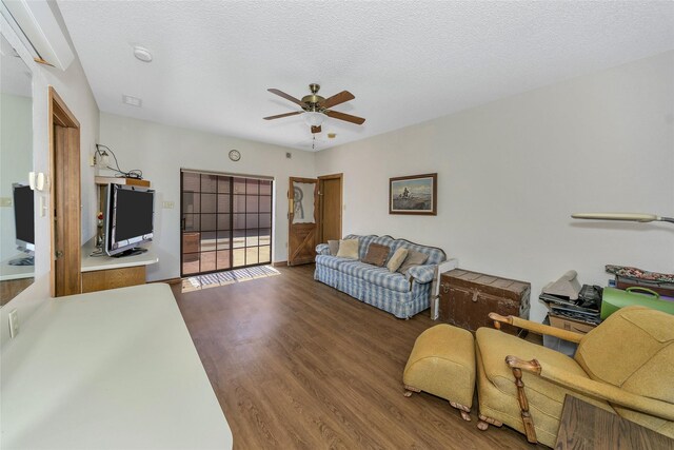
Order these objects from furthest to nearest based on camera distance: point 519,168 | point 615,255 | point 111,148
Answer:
point 111,148 → point 519,168 → point 615,255

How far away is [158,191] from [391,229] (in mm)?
3826

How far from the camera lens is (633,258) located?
2.25 meters

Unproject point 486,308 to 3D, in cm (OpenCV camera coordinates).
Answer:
(159, 89, 276)

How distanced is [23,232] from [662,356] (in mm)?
2989

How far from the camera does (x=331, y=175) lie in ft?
18.2

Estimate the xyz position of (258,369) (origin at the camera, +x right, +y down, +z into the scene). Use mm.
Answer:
(-657, 1208, 2160)

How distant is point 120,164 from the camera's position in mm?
3824

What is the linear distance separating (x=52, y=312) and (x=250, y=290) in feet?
9.53

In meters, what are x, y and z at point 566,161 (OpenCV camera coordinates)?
(2.28, -0.63, 2.57)

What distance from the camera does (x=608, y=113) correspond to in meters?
2.35

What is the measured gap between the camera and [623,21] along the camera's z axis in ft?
5.82

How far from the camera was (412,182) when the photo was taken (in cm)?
396

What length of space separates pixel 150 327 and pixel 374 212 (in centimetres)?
387

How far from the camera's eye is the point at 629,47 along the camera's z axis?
204cm

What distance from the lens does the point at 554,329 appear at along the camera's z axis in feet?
6.02

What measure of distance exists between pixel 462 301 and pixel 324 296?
1.90m

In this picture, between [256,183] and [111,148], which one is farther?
[256,183]

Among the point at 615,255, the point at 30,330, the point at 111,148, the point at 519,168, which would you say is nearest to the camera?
the point at 30,330

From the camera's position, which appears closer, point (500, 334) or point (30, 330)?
point (30, 330)

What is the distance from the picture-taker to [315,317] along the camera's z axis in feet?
10.4

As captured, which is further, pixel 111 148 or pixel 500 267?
pixel 111 148

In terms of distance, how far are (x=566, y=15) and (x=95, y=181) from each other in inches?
186
